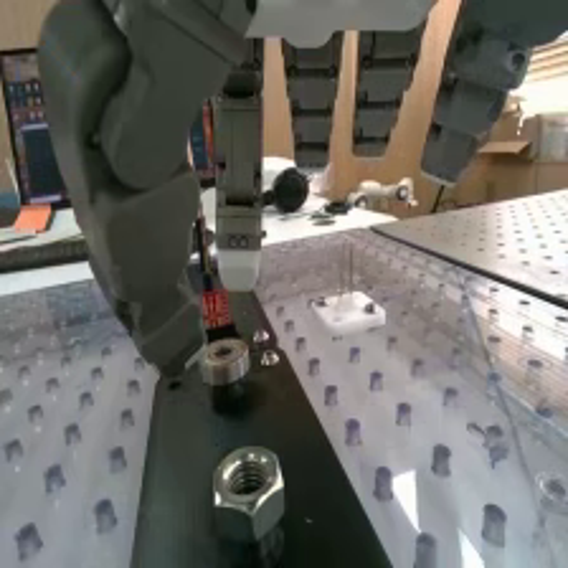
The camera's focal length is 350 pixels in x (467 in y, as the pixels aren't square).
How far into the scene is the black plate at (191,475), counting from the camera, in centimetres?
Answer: 12.3 cm
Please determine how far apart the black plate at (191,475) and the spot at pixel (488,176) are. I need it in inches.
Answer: 124.7 in
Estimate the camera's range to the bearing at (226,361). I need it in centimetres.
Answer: 15.3 cm
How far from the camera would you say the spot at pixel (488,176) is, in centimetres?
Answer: 274.8 cm
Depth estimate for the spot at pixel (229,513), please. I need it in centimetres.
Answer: 8.8 cm
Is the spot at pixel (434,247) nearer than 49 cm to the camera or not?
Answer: yes
